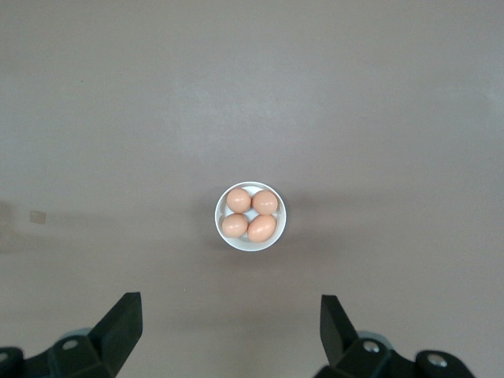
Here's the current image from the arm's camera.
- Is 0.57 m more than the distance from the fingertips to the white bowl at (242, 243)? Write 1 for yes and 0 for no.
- 1
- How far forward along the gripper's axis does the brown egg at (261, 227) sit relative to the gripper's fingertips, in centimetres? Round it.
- I'd say 34 cm.
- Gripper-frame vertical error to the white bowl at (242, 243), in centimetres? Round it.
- Move the gripper 7 cm down.
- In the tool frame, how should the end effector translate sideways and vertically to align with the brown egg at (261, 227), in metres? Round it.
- It's 0.03 m right and 0.04 m down in the gripper's frame.
